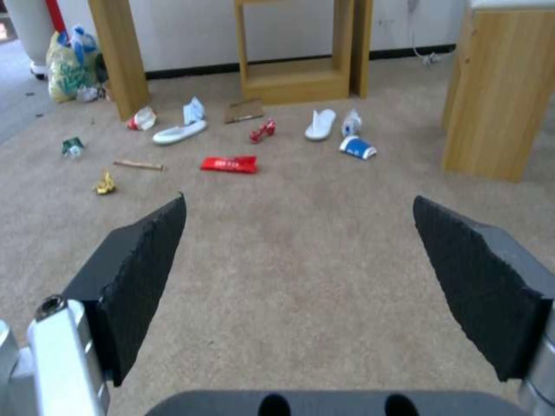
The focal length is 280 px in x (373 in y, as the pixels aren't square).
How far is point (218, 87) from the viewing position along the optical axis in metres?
1.82

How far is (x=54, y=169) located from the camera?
118.9 centimetres

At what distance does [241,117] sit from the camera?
4.578ft

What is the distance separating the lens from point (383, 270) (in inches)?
27.63

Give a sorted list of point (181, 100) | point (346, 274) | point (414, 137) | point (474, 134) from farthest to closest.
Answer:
1. point (181, 100)
2. point (414, 137)
3. point (474, 134)
4. point (346, 274)

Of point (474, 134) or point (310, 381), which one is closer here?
point (310, 381)

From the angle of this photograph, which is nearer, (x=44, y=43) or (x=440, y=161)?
(x=440, y=161)

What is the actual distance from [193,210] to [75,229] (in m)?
0.38

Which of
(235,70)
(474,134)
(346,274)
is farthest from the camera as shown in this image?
(235,70)

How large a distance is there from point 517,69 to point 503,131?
0.454 feet

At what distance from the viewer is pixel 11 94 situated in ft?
6.60

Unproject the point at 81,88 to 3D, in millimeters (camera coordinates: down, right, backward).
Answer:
(-595, -1304, -1834)

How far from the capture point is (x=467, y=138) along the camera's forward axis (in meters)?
0.91

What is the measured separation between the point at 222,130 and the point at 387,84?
1.01m

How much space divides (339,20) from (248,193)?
40.68 inches

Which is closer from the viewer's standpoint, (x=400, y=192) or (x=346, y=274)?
(x=346, y=274)

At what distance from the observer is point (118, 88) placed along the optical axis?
1470 mm

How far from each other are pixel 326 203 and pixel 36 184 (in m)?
1.14

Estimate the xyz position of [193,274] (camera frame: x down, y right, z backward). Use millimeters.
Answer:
(131, -222, -732)

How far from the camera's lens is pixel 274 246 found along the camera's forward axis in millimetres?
784

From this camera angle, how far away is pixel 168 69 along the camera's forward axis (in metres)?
2.04

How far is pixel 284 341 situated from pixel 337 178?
0.54m

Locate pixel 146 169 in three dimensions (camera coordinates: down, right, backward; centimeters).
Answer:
(-11.6, -53.4, -113.1)
